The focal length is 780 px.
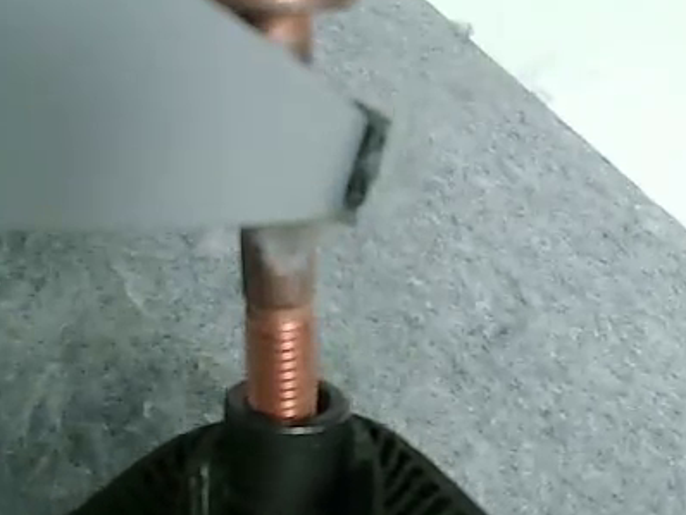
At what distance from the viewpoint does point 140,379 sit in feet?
0.707

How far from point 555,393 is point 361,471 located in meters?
0.194

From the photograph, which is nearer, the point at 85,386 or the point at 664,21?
the point at 85,386

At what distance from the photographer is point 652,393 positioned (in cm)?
32.0

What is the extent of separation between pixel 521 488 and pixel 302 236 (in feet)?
0.588

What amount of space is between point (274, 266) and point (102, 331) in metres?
0.132

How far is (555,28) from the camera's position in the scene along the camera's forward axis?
44.7 cm

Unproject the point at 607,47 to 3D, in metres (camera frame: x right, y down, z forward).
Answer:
(0.144, -0.115, 0.433)

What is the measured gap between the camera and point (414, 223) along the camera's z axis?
12.81 inches

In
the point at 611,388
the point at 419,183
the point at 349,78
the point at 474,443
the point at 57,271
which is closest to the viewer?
the point at 57,271

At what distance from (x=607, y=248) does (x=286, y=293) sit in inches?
12.15

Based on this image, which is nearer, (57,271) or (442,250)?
(57,271)

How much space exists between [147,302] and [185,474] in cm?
13.2

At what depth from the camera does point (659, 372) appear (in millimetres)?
332

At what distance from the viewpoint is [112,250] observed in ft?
0.793

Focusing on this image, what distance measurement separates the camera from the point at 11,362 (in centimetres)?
20.2

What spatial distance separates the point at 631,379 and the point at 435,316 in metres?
0.093

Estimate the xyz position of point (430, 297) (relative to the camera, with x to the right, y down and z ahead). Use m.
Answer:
(0.033, 0.015, 0.296)

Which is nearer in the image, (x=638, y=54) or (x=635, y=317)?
(x=635, y=317)

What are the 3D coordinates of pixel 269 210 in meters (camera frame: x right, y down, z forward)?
(-0.008, -0.005, 0.088)

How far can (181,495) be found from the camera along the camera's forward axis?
0.341 feet

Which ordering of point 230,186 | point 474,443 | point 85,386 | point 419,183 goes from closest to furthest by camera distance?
point 230,186
point 85,386
point 474,443
point 419,183

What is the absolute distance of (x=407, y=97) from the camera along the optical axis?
0.396m
